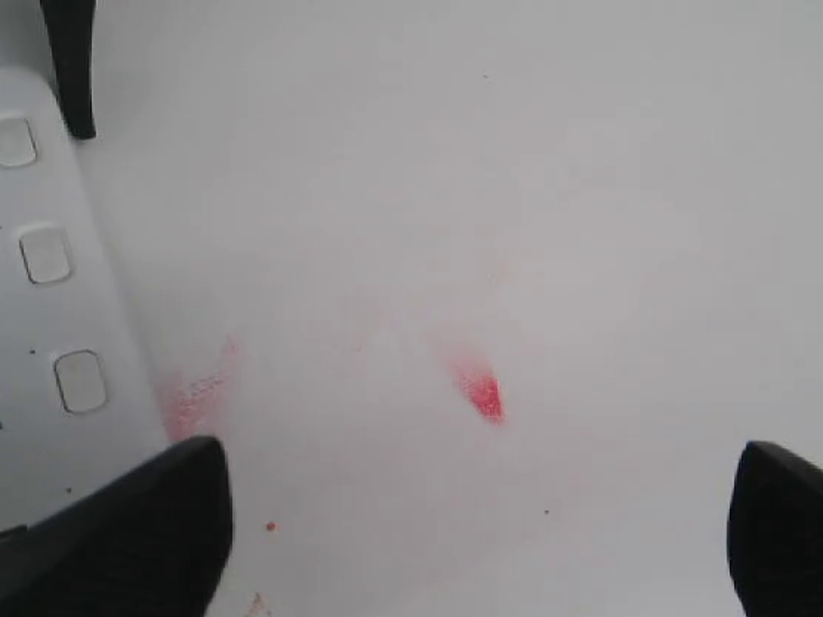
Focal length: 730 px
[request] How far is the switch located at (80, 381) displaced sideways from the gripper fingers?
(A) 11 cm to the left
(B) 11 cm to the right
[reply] A
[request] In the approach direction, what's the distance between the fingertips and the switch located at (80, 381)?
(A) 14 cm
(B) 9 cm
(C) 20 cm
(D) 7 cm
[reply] B
